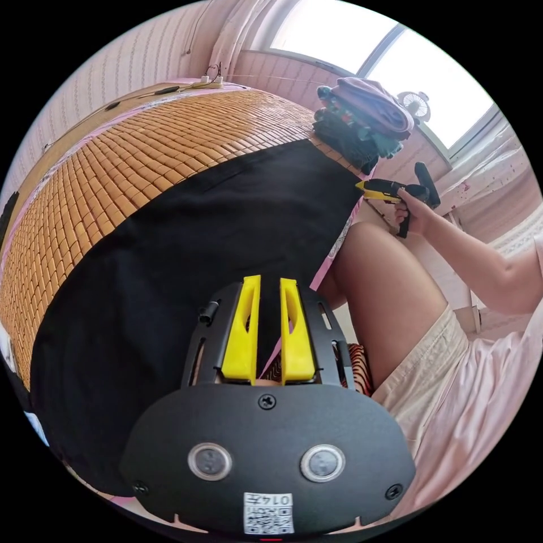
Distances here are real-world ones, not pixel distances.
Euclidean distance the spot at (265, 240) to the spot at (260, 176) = 15.2 centimeters
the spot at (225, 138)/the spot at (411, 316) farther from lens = the spot at (225, 138)
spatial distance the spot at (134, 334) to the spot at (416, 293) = 42.4 centimeters
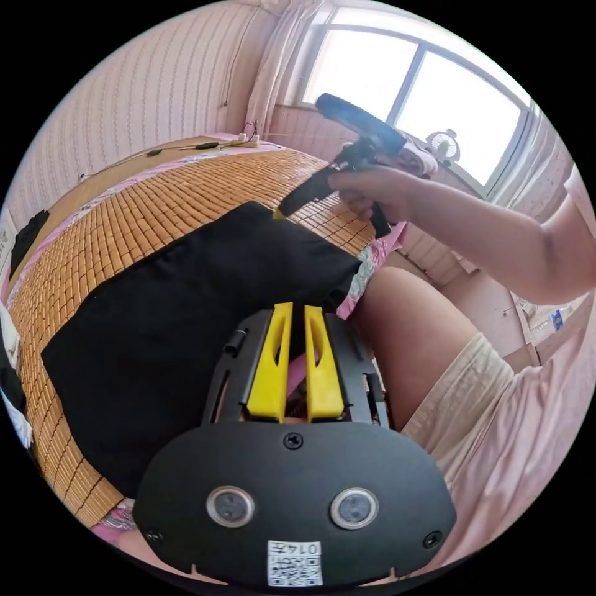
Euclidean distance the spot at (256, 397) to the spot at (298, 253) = 31.3 centimeters
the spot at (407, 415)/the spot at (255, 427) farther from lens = the spot at (407, 415)
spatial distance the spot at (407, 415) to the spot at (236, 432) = 27.0 centimeters
